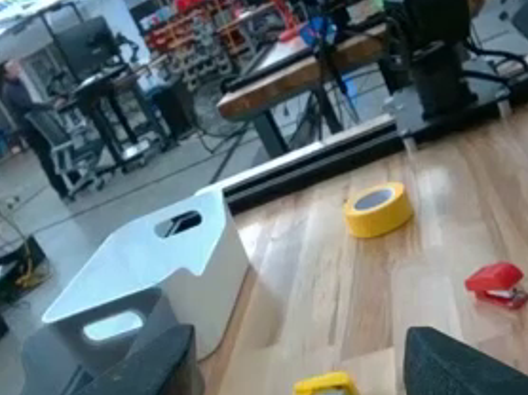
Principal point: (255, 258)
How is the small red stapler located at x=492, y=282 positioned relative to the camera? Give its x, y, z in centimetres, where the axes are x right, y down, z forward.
[15.5, 1.5, 40.1]

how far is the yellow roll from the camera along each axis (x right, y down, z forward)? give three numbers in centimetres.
[11.1, -4.8, 57.0]

